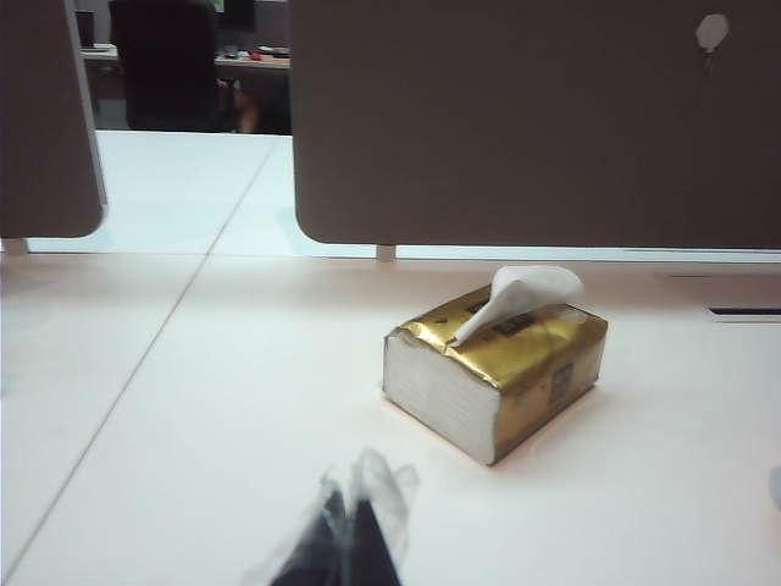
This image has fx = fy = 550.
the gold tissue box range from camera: 326 mm
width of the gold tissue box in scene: 132 mm
